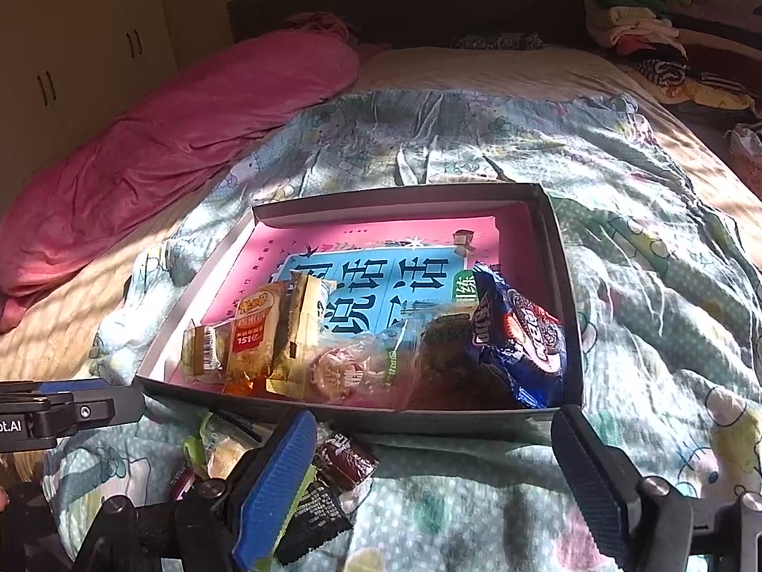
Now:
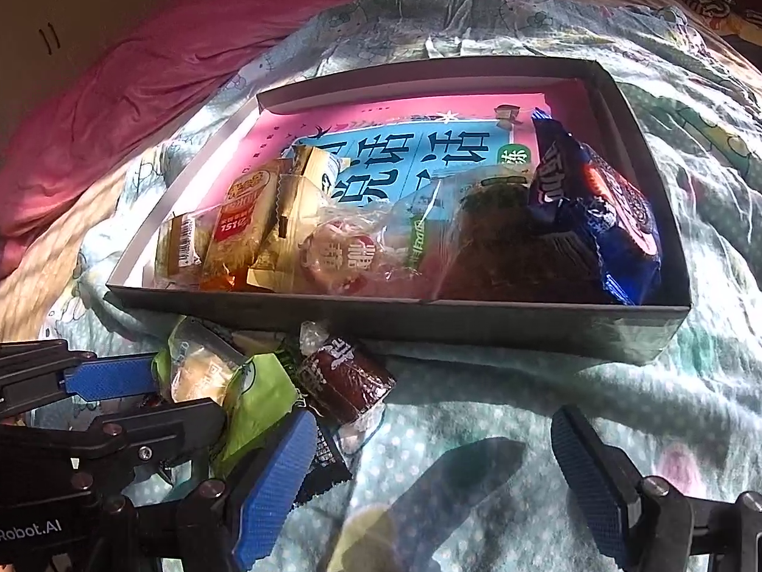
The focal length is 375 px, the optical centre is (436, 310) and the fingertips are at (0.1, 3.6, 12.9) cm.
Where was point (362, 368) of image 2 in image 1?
[356, 453]
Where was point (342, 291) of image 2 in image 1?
[339, 400]
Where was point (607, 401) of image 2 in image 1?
[529, 471]
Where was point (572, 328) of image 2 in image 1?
[498, 424]
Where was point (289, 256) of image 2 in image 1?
[298, 371]
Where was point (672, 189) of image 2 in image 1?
[593, 302]
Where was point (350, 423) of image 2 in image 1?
[348, 491]
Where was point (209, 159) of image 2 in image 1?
[215, 268]
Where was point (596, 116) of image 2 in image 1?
[536, 235]
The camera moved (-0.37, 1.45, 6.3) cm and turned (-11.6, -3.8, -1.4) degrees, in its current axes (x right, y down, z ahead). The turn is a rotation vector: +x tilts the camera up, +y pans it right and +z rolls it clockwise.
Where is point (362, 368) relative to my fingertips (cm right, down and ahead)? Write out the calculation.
Match in image 1: (356, 453)
Lens distortion: too large to triangulate
Estimated depth ≈ 13.1 cm
Right of the camera = (x − centre x) × depth ÷ focal length = (362 − 436) × 13.1 ÷ 375 = -2.6 cm
Down from the camera = (y − centre y) × depth ÷ focal length = (368 − 310) × 13.1 ÷ 375 = 2.0 cm
Offset = (right, down, depth) − fingertips = (-2.6, 2.0, 13.1) − (0.1, 3.6, 12.9) = (-2.7, -1.6, 0.2) cm
Would the fingertips close on that exact spot? maybe
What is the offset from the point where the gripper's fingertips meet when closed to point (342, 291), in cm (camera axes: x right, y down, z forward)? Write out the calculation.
Match in image 1: (339, 400)
Lens distortion: too large to triangulate
Estimated depth ≈ 13.7 cm
Right of the camera = (x − centre x) × depth ÷ focal length = (342 − 436) × 13.7 ÷ 375 = -3.4 cm
Down from the camera = (y − centre y) × depth ÷ focal length = (291 − 310) × 13.7 ÷ 375 = -0.7 cm
Offset = (right, down, depth) − fingertips = (-3.4, -0.7, 13.7) − (0.1, 3.6, 12.9) = (-3.5, -4.3, 0.8) cm
Would the fingertips close on that exact spot? no
